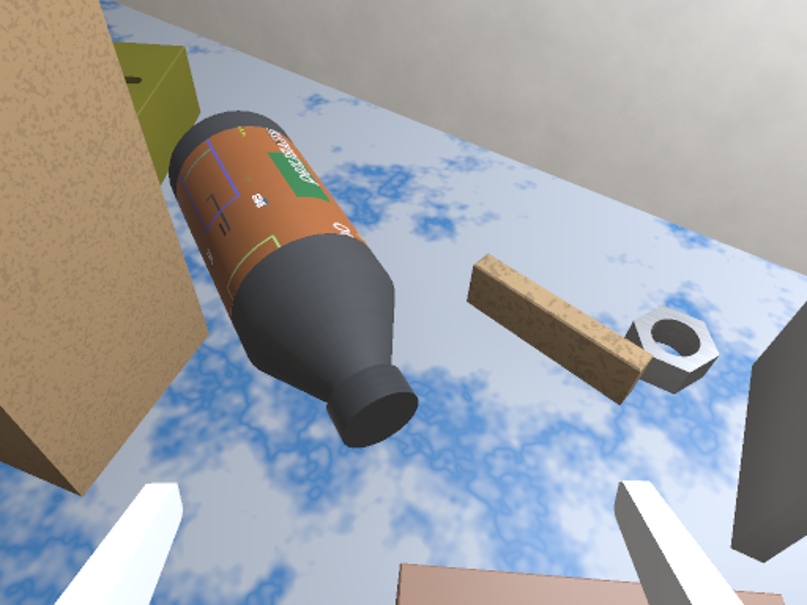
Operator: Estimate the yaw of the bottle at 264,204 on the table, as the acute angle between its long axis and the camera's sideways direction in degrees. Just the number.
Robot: 61
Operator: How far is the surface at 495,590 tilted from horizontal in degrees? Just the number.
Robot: 0
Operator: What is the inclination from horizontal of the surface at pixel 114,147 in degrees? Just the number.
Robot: 90
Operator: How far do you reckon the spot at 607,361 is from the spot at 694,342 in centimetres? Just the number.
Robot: 5
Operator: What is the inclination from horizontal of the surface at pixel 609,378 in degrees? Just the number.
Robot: 90
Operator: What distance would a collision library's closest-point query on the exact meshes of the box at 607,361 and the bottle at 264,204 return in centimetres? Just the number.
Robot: 4
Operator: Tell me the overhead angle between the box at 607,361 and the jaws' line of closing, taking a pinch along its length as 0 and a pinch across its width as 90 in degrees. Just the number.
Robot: 43
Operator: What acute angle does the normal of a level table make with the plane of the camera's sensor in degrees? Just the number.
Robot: 48
